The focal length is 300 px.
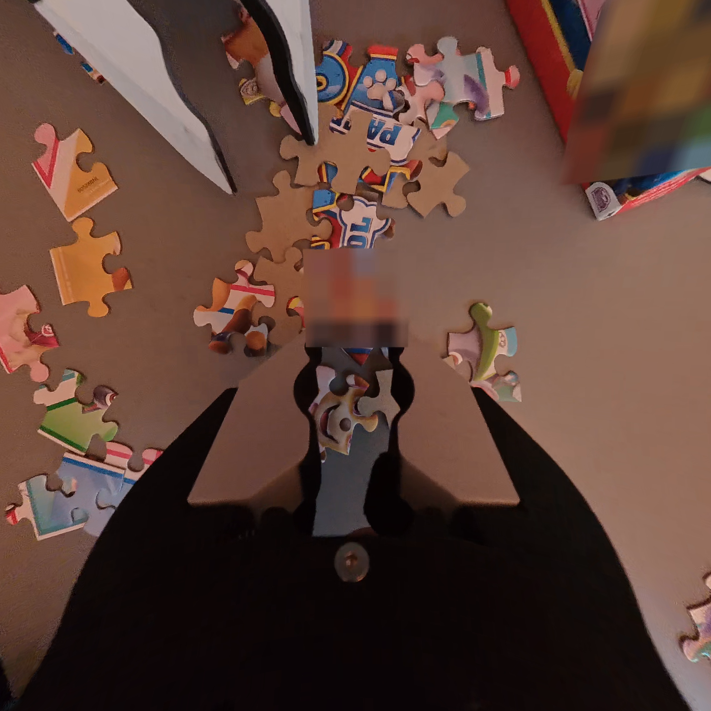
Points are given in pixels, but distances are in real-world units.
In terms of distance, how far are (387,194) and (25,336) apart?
0.212 meters

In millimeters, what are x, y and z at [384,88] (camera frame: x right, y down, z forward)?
(15, -136, 152)

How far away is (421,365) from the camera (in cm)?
10.4

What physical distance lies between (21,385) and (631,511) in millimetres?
330

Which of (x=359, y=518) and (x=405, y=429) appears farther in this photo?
(x=359, y=518)

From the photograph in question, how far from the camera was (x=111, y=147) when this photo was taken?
0.530ft

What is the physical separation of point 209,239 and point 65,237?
8.1 centimetres

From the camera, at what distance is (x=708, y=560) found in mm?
147

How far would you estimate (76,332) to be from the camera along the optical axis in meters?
0.164

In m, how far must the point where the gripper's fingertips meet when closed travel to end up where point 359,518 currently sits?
0.101

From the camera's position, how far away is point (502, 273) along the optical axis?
15.2 centimetres

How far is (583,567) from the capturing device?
0.052 metres

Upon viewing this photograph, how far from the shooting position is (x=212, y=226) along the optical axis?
6.27 inches

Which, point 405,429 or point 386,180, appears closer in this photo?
point 405,429

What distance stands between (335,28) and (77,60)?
0.460 feet

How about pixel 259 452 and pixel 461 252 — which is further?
pixel 461 252

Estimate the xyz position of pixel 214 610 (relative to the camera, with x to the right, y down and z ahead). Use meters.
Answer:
(-0.021, 0.037, 0.044)

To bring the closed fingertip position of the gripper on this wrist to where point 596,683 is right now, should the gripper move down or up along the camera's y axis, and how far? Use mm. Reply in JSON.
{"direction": "down", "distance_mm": 57}

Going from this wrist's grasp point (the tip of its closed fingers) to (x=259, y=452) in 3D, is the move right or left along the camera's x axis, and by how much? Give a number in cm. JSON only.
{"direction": "left", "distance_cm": 2.4}

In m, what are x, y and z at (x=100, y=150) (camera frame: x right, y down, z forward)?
(-0.138, -0.111, 0.162)

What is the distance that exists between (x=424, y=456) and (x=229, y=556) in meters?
0.045

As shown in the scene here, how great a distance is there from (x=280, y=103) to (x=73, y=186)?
121 millimetres

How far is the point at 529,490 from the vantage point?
0.065m

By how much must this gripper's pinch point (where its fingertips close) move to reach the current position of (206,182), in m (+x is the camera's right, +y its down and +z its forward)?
(-0.080, -0.077, 0.006)

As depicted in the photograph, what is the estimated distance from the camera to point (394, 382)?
0.361ft
